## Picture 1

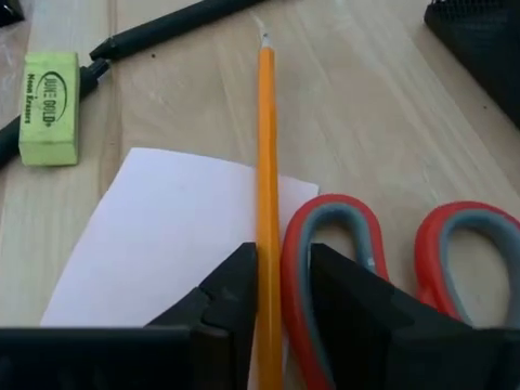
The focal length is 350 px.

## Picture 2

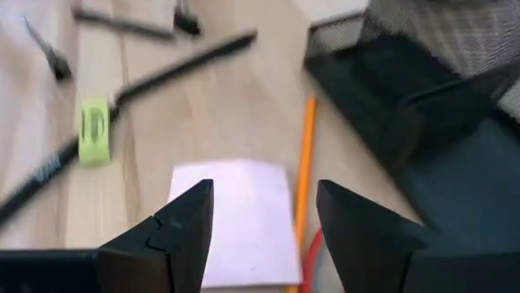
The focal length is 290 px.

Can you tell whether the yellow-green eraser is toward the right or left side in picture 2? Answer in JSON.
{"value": "left"}

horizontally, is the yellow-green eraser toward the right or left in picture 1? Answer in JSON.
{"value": "left"}

